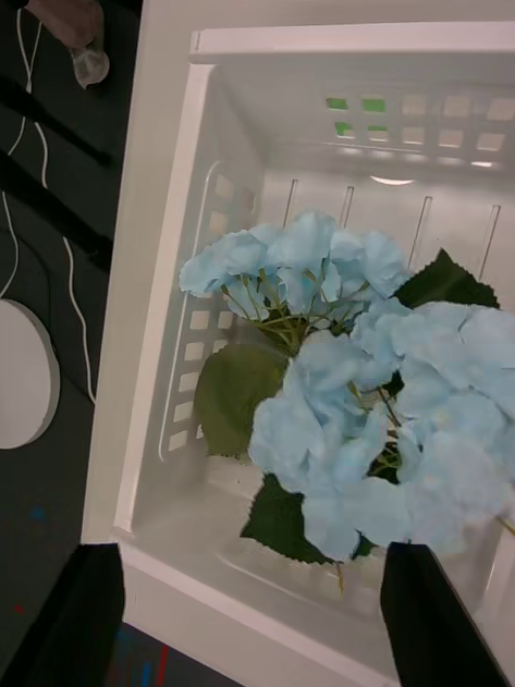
- The spot at (32, 295) and the spot at (462, 468): which of them is farther from the lens?
- the spot at (32, 295)
- Give me the depth of the spot at (323, 572).
- 31.5 centimetres
- Which object has the greater depth, the spot at (145, 629) or the spot at (41, 75)?
- the spot at (41, 75)
- Which is closer: the spot at (221, 344), the spot at (75, 462)?
- the spot at (221, 344)
- I need the actual distance from the spot at (221, 344) to the spot at (145, 629), not the on-screen one.
- 34.2 centimetres
